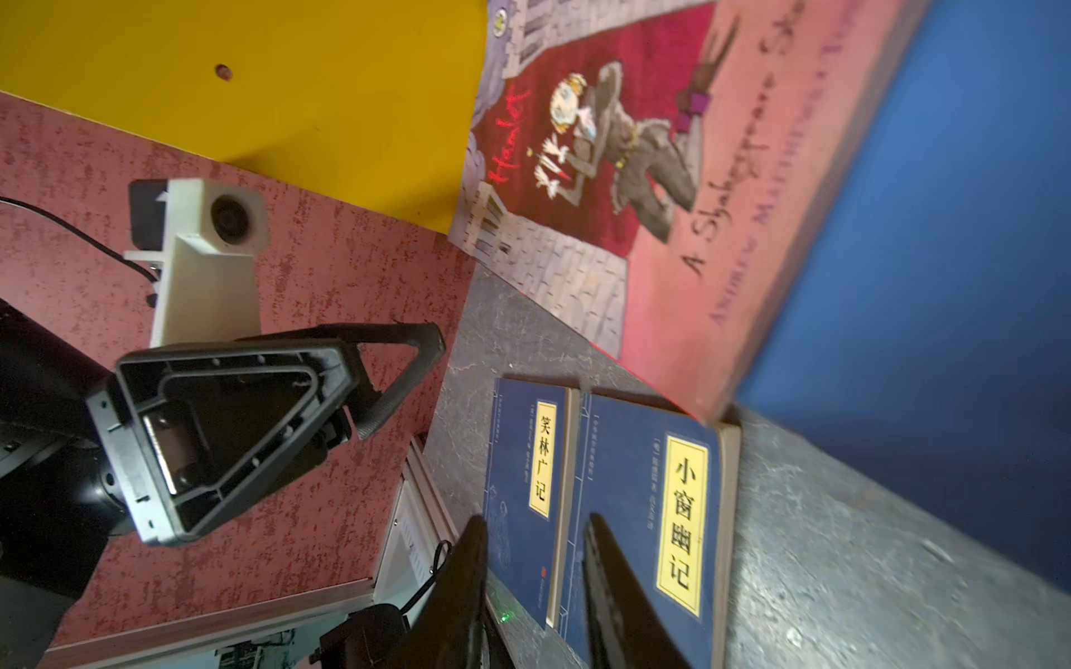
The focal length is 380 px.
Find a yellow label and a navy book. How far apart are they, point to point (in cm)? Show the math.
Yellow label: pixel (686, 456), depth ≈ 23.9 cm
Navy book: pixel (533, 410), depth ≈ 37.3 cm
Difference in the image plane ≈ 9.5 cm
Depth difference = 37.3 − 23.9 = 13.4 cm
Distance = √(difference in the image plane² + depth difference²) = √(9.5² + 13.4²) = 16.4 cm
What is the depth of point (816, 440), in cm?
8.1
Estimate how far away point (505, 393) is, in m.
0.420
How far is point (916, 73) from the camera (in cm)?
7.5
